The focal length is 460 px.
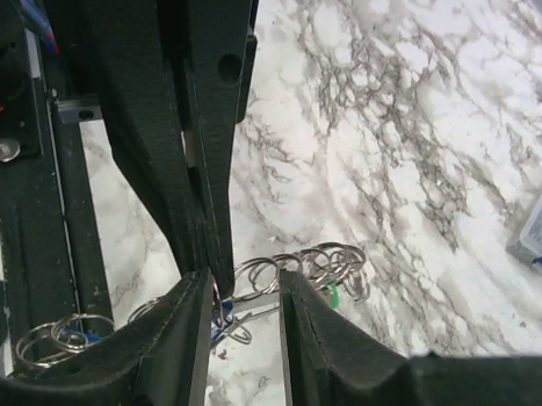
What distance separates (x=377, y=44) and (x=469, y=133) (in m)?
0.178

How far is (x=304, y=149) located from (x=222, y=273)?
0.403m

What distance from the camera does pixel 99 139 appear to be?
1.690 ft

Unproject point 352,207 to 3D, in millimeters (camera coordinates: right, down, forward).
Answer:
(93, 5, 526)

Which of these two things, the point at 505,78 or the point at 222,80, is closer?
the point at 222,80

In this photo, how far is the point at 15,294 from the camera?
42.7 cm

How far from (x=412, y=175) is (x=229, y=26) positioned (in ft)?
1.510

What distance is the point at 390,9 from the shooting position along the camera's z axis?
26.91 inches

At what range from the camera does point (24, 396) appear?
0.040 m

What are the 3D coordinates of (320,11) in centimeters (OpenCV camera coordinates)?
(7.1, -27.4, 66.0)

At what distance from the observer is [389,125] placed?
1.923ft

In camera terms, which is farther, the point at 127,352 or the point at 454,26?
the point at 454,26

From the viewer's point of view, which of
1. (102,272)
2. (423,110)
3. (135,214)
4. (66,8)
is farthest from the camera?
(423,110)

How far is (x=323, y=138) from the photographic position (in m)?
0.562

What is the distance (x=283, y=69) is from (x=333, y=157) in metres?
0.142

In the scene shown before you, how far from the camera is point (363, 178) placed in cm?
54.6

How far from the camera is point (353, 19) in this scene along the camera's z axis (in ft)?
2.174

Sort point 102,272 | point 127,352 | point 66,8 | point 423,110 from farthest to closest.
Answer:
point 423,110
point 102,272
point 66,8
point 127,352

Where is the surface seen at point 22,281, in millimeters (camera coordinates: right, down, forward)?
(-242, 76, 433)

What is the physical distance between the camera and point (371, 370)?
0.222 ft

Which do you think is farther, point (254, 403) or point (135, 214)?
point (135, 214)

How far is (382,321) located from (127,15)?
41.8 centimetres

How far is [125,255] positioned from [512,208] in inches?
18.03
